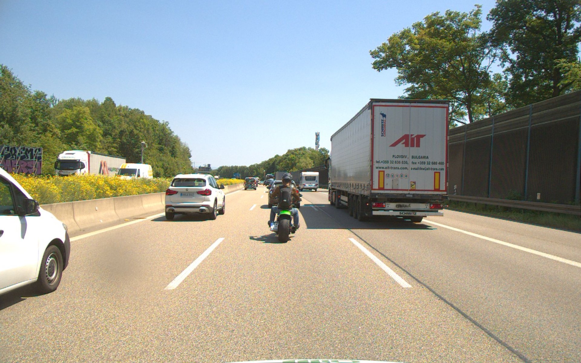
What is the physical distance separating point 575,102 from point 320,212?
11584mm

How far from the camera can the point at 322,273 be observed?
810 cm

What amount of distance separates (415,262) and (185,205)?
32.7ft

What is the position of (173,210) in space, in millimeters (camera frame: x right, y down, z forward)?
(-4250, 1060, 17016)

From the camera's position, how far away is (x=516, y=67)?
49.5 m

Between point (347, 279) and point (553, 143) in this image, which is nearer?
point (347, 279)

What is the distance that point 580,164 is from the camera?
19.2m

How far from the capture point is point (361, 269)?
27.4 ft

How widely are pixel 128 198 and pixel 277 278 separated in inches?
513

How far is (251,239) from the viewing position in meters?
12.6

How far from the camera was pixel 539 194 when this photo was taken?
20.0 meters

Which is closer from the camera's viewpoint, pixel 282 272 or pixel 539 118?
pixel 282 272

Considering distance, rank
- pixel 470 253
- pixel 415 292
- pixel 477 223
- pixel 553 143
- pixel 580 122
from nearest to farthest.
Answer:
pixel 415 292 < pixel 470 253 < pixel 477 223 < pixel 580 122 < pixel 553 143

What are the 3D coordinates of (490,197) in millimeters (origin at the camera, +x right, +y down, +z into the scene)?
(9591, 911, 24038)

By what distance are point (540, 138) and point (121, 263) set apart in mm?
19730

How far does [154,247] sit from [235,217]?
848 centimetres

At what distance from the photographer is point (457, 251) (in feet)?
35.0

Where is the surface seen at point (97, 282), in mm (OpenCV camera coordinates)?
(-2928, 1463, 7222)

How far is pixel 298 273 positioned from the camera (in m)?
7.97

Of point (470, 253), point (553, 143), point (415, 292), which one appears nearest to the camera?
point (415, 292)

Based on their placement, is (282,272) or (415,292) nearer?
(415,292)

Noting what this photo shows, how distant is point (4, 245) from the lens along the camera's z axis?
5327 millimetres

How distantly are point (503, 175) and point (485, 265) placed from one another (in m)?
18.5
